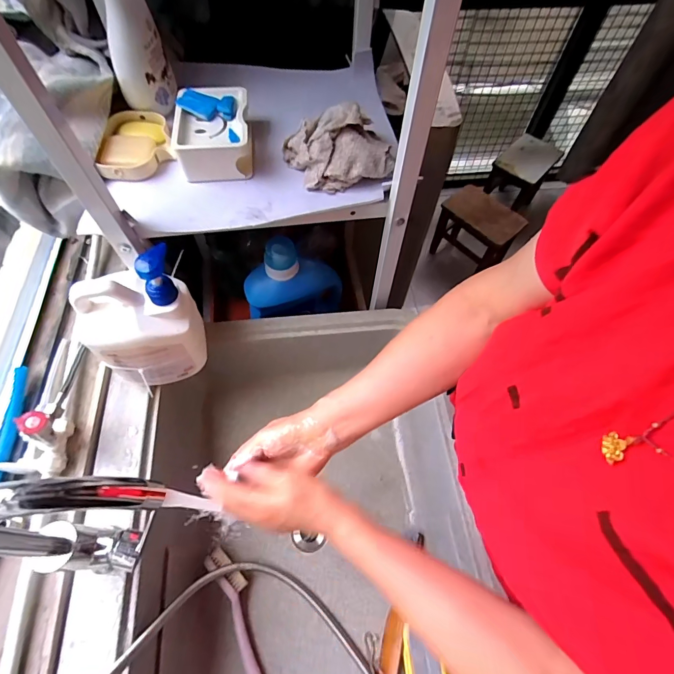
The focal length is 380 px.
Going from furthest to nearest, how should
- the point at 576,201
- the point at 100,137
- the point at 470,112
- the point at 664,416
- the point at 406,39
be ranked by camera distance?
1. the point at 470,112
2. the point at 406,39
3. the point at 100,137
4. the point at 576,201
5. the point at 664,416

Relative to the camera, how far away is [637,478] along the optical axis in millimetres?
204

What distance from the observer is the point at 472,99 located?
5.535ft

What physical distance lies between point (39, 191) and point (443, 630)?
706 mm

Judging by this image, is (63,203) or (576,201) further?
(63,203)

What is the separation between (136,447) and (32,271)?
1.198 feet

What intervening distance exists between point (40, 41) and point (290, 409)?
29.17 inches

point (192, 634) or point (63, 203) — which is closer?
point (63, 203)

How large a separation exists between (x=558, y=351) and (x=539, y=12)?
6.067ft

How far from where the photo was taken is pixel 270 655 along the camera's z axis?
617 millimetres

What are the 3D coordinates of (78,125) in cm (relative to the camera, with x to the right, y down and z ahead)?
(-34.6, -28.3, 51.5)

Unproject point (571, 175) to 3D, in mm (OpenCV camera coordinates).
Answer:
(1206, -830, 1979)

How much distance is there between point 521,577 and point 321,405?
238 millimetres

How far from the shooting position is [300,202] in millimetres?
535

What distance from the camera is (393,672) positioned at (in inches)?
23.60

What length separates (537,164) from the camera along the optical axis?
1707mm

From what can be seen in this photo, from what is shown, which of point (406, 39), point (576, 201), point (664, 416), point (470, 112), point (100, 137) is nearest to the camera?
point (664, 416)

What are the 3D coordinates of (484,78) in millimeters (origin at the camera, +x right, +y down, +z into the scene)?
(617, -1081, 1609)

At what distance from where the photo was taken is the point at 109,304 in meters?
0.51

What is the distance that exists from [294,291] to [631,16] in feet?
6.25

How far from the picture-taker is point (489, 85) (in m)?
1.65

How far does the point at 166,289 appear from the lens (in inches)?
19.49

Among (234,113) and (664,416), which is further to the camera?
(234,113)
